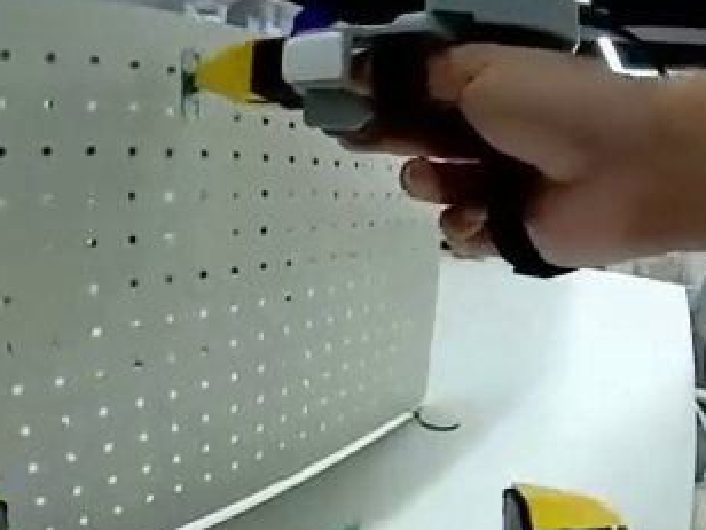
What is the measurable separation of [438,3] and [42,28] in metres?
0.197

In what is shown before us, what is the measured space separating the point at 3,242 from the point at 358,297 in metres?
0.306

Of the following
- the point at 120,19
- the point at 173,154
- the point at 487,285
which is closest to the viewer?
the point at 120,19

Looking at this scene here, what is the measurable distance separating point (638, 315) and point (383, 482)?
1004 mm

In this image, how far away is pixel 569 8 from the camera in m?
0.165

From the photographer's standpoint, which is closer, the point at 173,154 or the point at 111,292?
the point at 111,292

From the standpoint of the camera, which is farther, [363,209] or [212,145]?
[363,209]

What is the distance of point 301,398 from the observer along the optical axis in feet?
1.306

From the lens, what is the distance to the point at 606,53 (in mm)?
4041

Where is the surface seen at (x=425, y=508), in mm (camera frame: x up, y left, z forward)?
(-209, -72, 385)

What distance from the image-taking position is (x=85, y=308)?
0.786 ft

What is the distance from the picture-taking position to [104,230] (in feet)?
0.799

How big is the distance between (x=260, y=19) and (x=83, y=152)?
9.016 ft

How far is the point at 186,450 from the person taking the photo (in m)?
0.310

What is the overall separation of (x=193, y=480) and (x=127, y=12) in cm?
32.1

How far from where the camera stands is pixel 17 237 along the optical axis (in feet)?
0.666

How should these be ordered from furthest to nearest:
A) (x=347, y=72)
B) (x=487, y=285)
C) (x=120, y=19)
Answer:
(x=487, y=285) > (x=120, y=19) > (x=347, y=72)

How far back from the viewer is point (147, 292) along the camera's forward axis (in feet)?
0.890

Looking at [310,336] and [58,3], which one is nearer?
[58,3]

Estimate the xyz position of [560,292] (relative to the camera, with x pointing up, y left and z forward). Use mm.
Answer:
(-76, -617, 1338)

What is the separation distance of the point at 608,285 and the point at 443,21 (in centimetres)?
158.7

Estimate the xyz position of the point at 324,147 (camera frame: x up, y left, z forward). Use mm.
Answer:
(93, 21, 378)

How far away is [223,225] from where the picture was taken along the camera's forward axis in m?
0.310
